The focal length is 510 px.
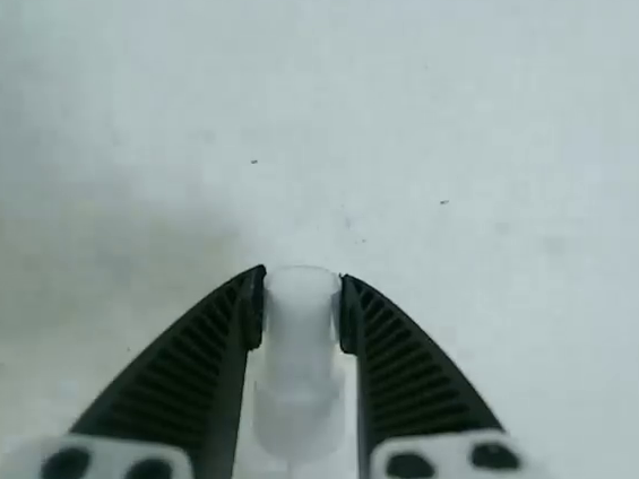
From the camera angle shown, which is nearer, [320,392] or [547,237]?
[320,392]

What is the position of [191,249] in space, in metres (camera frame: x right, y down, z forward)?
(-0.042, 0.003, 0.166)

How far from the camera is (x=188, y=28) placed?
15.5cm

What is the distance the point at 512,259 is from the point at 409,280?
0.04 meters

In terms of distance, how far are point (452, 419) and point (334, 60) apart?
0.370 feet

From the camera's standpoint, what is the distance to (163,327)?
0.560 feet

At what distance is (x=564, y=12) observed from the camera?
156 millimetres

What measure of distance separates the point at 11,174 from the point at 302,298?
0.10 m

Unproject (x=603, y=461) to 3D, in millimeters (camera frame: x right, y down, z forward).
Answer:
(103, 81, 186)

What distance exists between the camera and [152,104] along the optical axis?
6.24 inches

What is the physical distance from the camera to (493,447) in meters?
0.08

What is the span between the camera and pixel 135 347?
172 millimetres

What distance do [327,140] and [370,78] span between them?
0.02 meters

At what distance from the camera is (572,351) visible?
0.18m

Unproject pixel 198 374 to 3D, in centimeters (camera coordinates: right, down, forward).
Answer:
(-2.3, 2.6, 9.7)

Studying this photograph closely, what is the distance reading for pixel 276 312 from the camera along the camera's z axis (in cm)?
12.5

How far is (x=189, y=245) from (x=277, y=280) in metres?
0.05

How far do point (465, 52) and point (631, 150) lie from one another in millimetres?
63

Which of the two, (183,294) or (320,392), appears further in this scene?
(183,294)

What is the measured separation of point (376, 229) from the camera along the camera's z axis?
16.7 cm

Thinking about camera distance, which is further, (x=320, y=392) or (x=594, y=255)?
(x=594, y=255)
